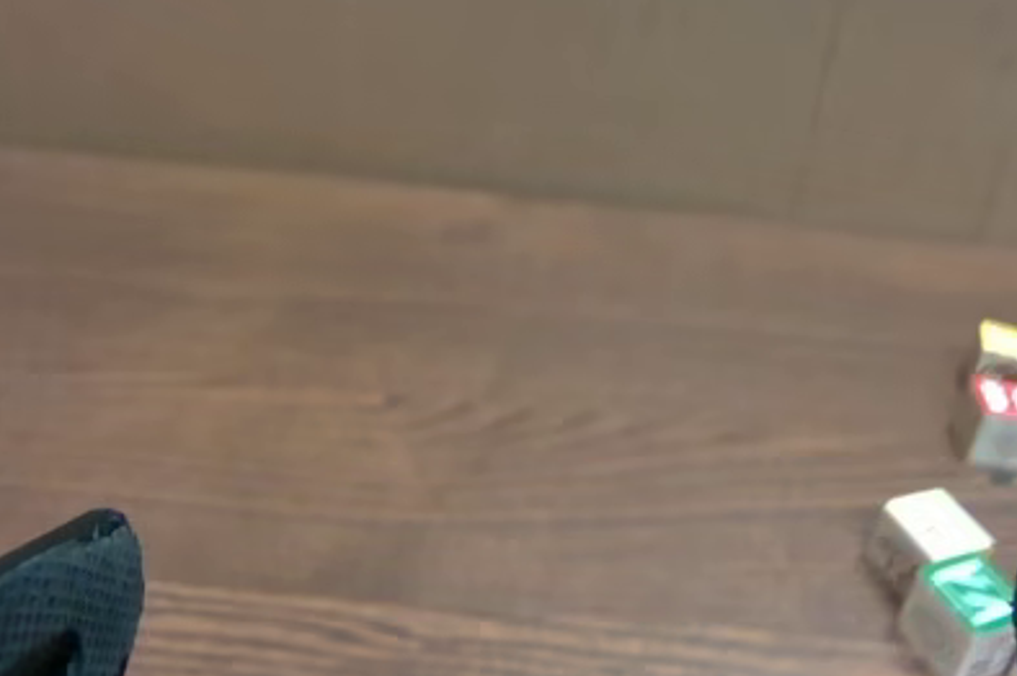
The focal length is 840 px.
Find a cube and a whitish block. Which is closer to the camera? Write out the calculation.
Cube: pixel (1002, 419), depth ≈ 39.4 cm
Whitish block: pixel (927, 532), depth ≈ 32.2 cm
Depths: 32.2 < 39.4
Closer: whitish block
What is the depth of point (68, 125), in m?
0.63
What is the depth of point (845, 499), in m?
0.38
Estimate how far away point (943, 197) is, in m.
0.62
